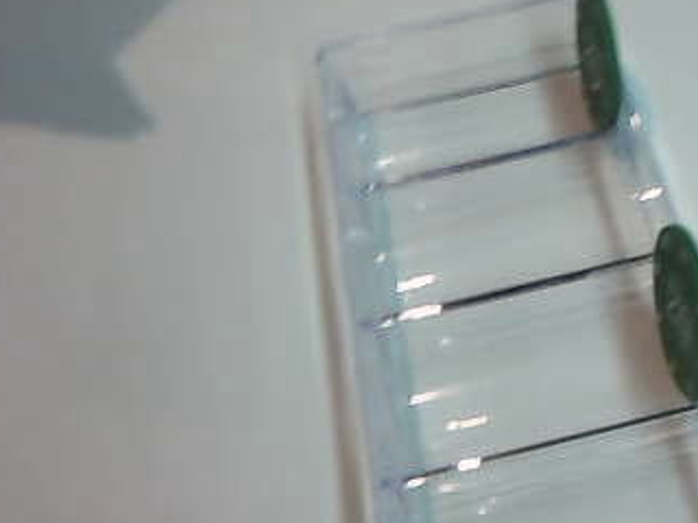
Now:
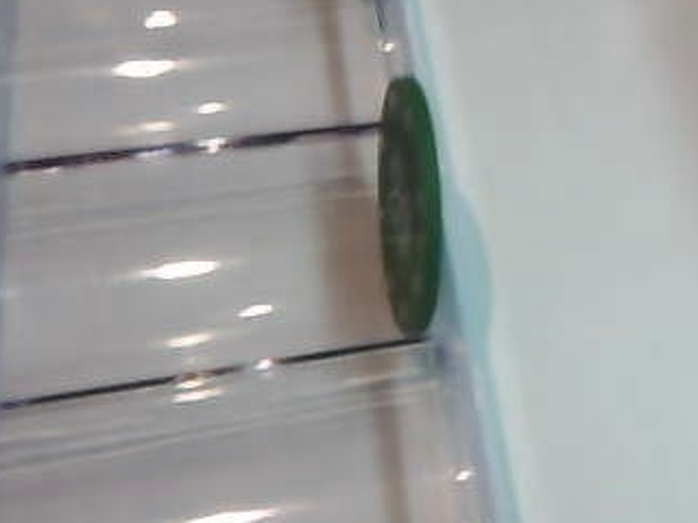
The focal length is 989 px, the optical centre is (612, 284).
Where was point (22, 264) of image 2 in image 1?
[426, 376]
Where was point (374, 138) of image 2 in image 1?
[646, 265]
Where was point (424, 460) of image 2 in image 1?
out of view
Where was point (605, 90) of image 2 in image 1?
out of view
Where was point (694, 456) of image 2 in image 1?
out of view
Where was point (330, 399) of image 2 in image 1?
[642, 451]
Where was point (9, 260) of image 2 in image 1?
[417, 374]
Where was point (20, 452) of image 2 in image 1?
[447, 501]
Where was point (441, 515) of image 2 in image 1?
out of view
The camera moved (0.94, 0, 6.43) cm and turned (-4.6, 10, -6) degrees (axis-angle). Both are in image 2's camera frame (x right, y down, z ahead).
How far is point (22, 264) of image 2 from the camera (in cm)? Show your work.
In image 1: (426, 376)
Lens distortion: small
With the camera's turn undone = (426, 376) rotated by (4.6, -10, 6) degrees = (236, 269)
Disparity in x = 236 - 22 = 214 px
Pixels from centre = 236 - 612 = -376 px
Depth = (focal length · move right - pixels from centre · move ahead) / disparity = (989 · 0.94 - (-376) · 6.43) / 214 = (929.66 - (-2417.68)) / 214 = 3347.34 / 214 = 15.6 cm
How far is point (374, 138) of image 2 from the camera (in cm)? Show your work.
In image 1: (646, 265)
Lens distortion: small
With the camera's turn undone = (646, 265) rotated by (4.6, -10, 6) degrees = (478, 179)
Disparity in x = 478 - 374 = 104 px
Pixels from centre = 478 - 612 = -134 px
Depth = (focal length · move right - pixels from centre · move ahead) / disparity = (989 · 0.94 - (-134) · 6.43) / 104 = (929.66 - (-861.62)) / 104 = 1791.28 / 104 = 17.2 cm
